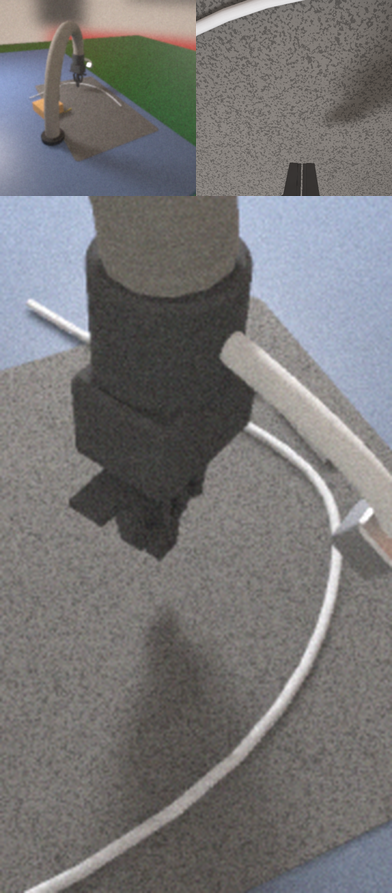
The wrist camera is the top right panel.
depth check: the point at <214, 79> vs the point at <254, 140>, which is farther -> the point at <254, 140>
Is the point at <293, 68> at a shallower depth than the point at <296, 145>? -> yep
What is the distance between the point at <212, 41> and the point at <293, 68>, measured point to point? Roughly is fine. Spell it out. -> five centimetres
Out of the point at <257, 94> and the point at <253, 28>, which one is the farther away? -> the point at <257, 94>
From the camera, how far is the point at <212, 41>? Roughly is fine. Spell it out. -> twelve centimetres
